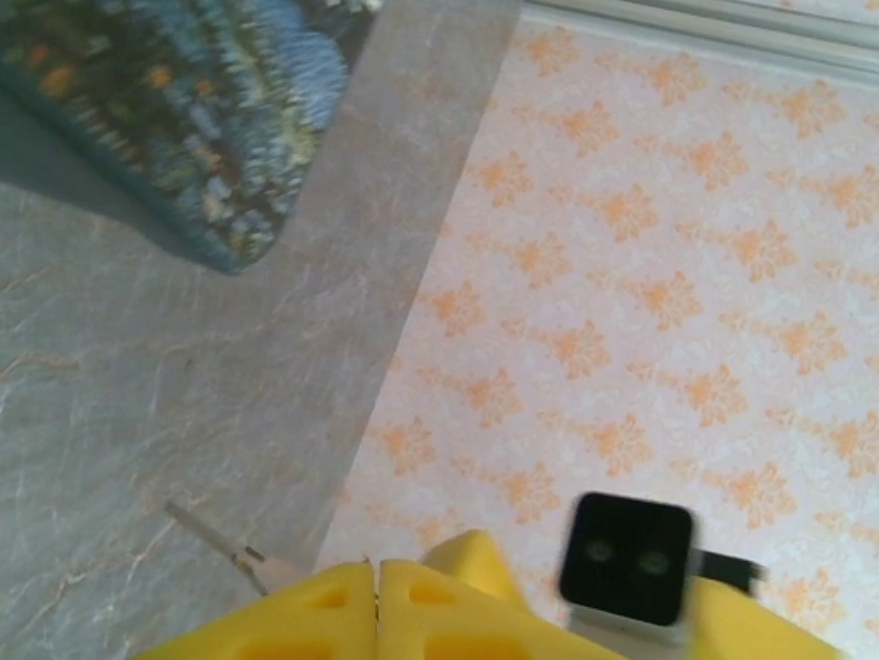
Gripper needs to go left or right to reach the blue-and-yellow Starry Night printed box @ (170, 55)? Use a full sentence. Measured against the claw, the blue-and-yellow Starry Night printed box @ (170, 55) lies left.
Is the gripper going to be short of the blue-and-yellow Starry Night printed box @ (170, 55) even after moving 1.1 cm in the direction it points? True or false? true
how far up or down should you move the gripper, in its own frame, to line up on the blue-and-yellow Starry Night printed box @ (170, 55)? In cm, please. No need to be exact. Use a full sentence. For the arm to point straight at the blue-and-yellow Starry Night printed box @ (170, 55), its up/down shift in the gripper's own frame is 7 cm up.
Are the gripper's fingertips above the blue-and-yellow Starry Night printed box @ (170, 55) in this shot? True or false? False.
